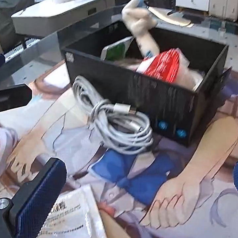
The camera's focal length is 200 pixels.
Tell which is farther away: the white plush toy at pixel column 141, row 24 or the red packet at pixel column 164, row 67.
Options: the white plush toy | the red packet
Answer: the white plush toy
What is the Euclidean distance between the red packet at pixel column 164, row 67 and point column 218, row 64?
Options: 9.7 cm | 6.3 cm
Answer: 6.3 cm
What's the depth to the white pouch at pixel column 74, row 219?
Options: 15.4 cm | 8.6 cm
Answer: 15.4 cm
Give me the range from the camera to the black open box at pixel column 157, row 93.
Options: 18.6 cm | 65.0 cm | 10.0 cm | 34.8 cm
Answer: 18.6 cm
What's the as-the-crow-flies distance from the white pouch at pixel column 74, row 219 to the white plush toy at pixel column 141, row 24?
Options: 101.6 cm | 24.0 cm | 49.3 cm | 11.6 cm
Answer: 24.0 cm
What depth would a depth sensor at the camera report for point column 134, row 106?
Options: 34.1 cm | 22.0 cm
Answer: 22.0 cm
